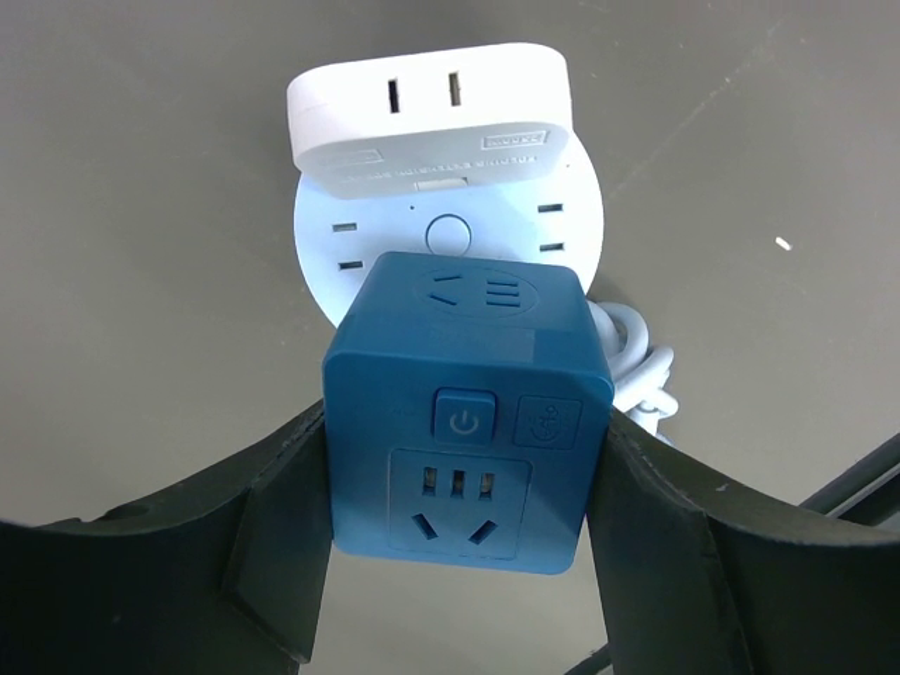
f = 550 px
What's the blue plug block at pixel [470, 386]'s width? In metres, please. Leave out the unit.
0.057

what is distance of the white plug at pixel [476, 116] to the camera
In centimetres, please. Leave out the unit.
11.1

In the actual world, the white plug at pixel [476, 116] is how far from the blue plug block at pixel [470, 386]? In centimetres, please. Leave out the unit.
5.5

